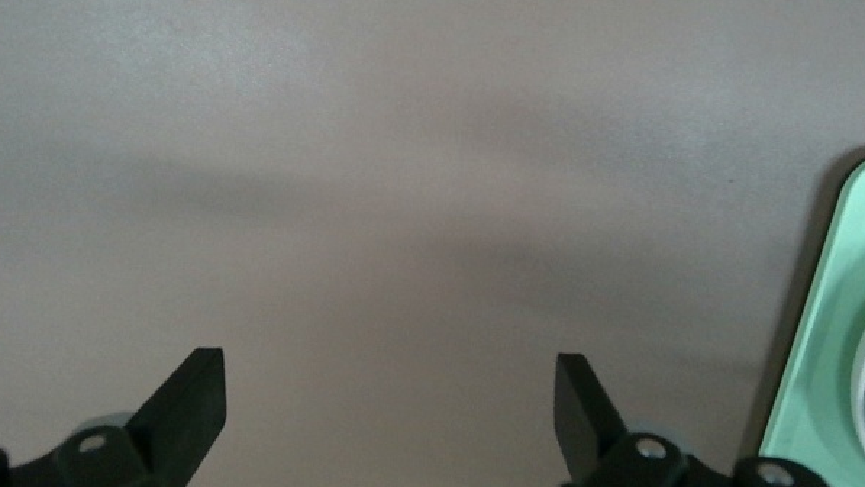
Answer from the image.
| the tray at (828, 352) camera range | 34.9 centimeters. |
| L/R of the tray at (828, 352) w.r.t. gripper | Right. |
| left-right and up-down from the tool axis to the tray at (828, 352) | Right by 26.2 centimeters, then down by 6.8 centimeters. |
